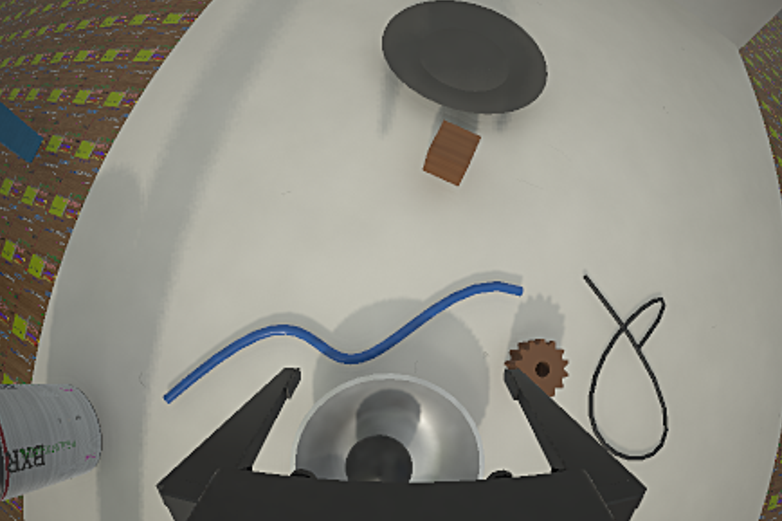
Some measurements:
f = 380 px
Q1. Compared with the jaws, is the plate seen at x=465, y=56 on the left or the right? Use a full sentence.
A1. The side of the gripper that the plate seen at x=465, y=56 is on is the right.

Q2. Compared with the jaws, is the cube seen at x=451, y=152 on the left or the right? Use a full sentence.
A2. The side of the gripper that the cube seen at x=451, y=152 is on is the right.

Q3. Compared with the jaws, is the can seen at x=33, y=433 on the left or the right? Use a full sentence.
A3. The side of the gripper that the can seen at x=33, y=433 is on is the left.

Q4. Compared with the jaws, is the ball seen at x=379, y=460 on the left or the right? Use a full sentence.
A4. The side of the gripper that the ball seen at x=379, y=460 is on is the left.

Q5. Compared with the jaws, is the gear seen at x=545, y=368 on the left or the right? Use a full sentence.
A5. The side of the gripper that the gear seen at x=545, y=368 is on is the right.

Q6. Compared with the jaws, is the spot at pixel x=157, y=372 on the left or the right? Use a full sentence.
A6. The side of the gripper that the spot at pixel x=157, y=372 is on is the left.

